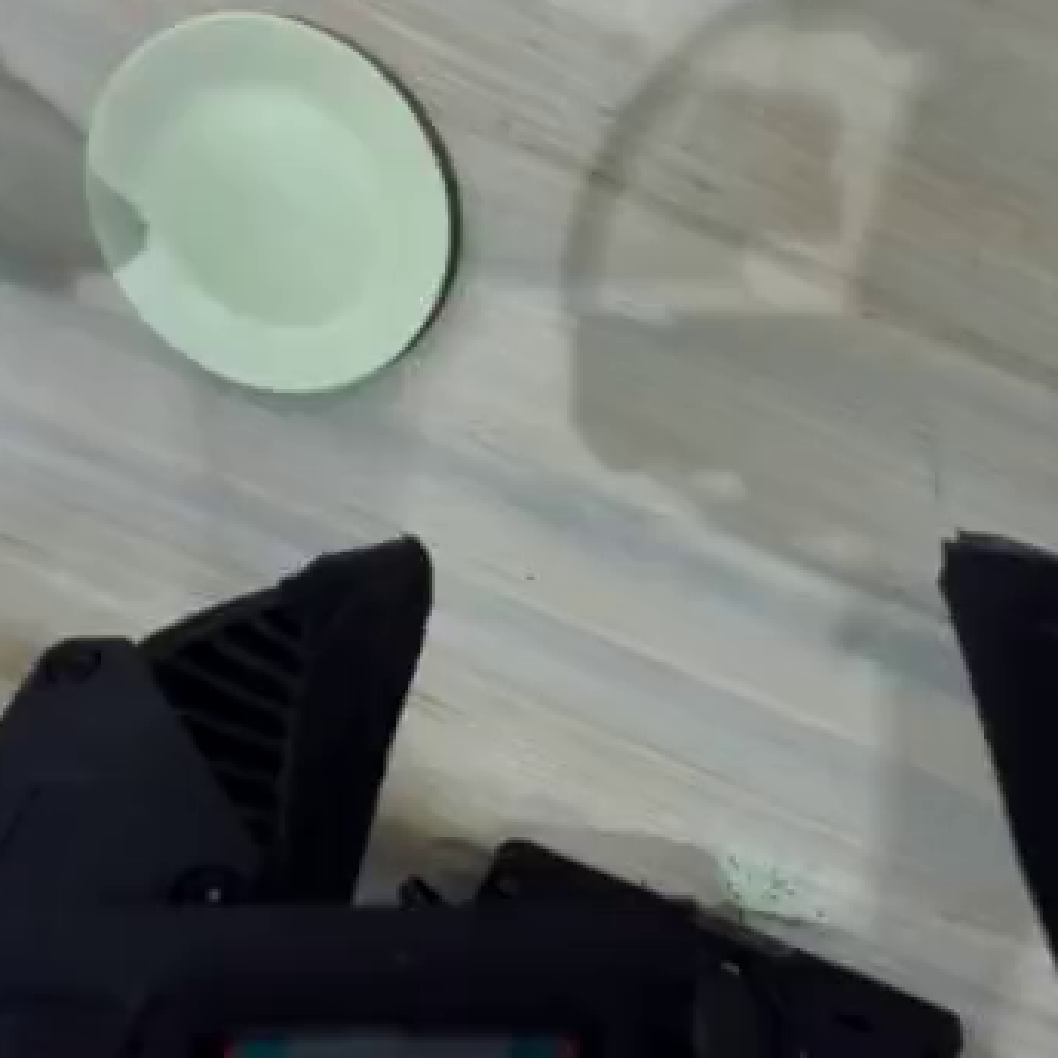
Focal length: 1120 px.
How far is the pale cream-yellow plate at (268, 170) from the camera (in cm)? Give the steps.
Physical span ~ 11.7 cm
Edges: (129, 60), (411, 342)
Span in the image = sqrt((411 - 129)**2 + (342 - 60)**2) = 399 px
Distance from the camera = focal length * physical span / span in the image = 1120 * 11.7 / 399 = 32.8 cm
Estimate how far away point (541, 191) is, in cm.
34.3
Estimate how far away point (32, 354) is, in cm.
37.9
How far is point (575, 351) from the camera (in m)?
0.361
